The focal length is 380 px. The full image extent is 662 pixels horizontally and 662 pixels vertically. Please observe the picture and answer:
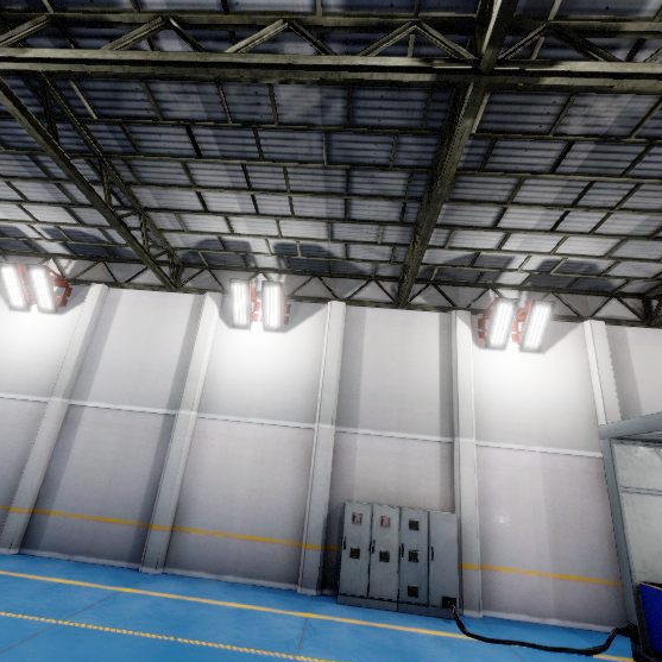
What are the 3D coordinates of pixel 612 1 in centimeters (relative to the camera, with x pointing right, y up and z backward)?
(387, 453, -537)

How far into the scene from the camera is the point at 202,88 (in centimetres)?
705

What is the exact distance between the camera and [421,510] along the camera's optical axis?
31.3 ft

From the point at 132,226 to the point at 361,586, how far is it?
11649mm

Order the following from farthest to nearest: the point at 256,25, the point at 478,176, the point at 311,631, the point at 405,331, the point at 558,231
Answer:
the point at 405,331, the point at 558,231, the point at 478,176, the point at 311,631, the point at 256,25

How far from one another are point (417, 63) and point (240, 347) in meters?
8.82

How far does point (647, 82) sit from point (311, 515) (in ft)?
34.5

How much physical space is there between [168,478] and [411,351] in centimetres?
789

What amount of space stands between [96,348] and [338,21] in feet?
36.6

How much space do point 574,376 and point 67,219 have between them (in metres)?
15.9

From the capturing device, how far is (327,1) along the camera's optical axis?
5621 millimetres

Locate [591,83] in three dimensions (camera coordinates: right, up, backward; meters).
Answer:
(3.51, 3.34, -5.26)

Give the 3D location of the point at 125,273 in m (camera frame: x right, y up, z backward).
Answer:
(-7.15, 1.98, -13.06)

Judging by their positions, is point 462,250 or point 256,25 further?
point 462,250

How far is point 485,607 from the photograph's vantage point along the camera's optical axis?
9.30 meters

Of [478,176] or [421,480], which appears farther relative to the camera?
[421,480]

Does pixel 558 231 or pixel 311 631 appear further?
pixel 558 231

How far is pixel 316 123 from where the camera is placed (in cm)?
753

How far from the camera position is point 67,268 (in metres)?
13.2

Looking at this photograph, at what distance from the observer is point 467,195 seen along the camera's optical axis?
900cm

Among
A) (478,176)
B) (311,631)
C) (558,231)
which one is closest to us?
(311,631)

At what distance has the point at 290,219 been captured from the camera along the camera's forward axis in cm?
1028

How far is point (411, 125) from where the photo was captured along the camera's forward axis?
741 cm
